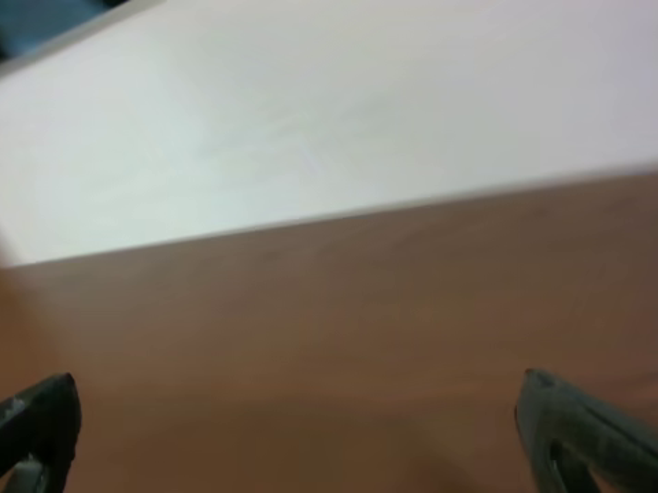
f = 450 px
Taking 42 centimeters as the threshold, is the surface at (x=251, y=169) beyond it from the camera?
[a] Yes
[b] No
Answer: a
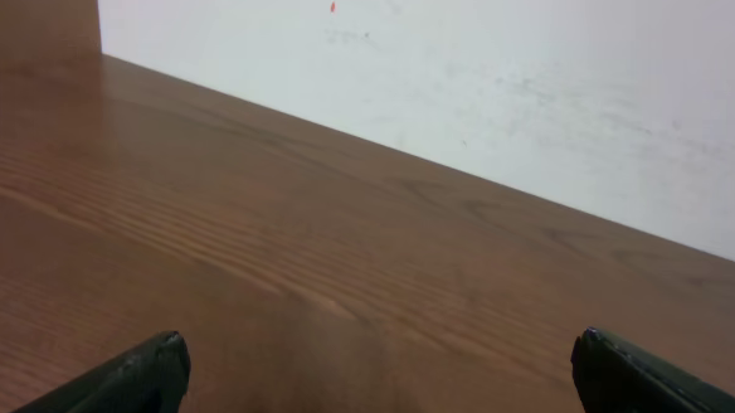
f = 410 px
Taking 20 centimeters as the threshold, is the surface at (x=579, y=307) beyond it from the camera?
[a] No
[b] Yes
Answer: b
